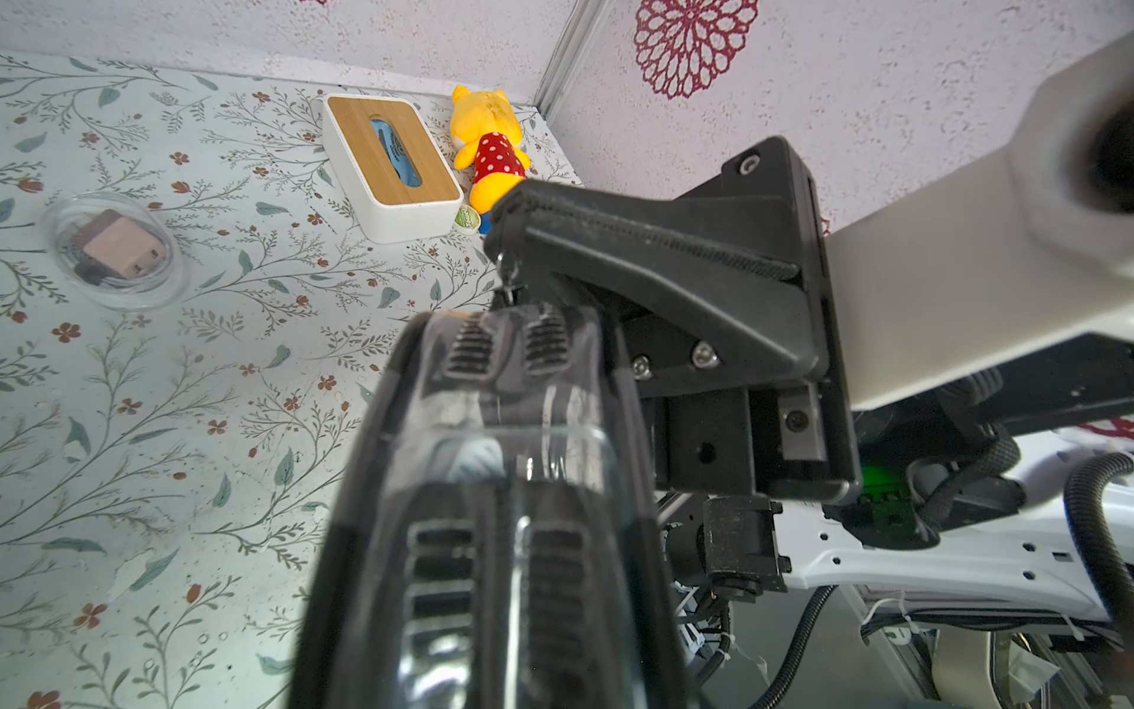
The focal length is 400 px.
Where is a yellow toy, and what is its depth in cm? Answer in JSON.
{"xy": [486, 124], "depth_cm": 60.0}
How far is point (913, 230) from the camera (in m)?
0.094
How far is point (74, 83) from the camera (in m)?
0.411
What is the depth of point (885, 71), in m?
0.479
